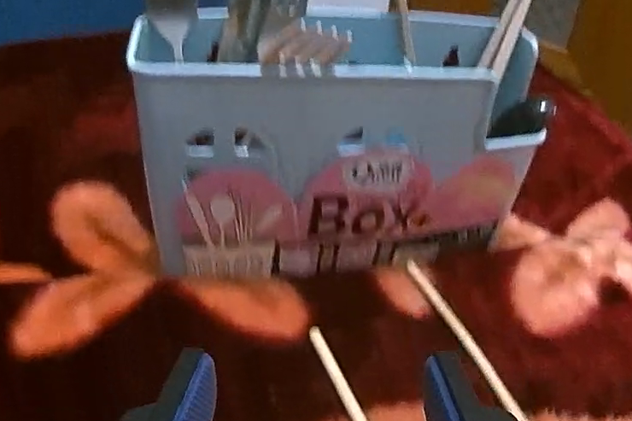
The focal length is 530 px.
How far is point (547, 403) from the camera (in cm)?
20.4
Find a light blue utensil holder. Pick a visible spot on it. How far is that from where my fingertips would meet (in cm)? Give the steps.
Where the fingertips would meet: pixel (323, 363), depth: about 13.1 cm
Light blue utensil holder: pixel (366, 163), depth: about 21.6 cm
Ahead = object depth - fingertip depth = 21.6 - 13.1 = 8.5 cm
Right of the fingertips: about 1.8 cm
Down from the fingertips: about -6.1 cm
Total distance = sqrt(ahead^2 + right^2 + down^2) = sqrt(8.5^2 + 1.8^2 + (-6.1)^2) = 10.6 cm
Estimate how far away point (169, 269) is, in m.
0.251
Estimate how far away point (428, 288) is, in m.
0.246
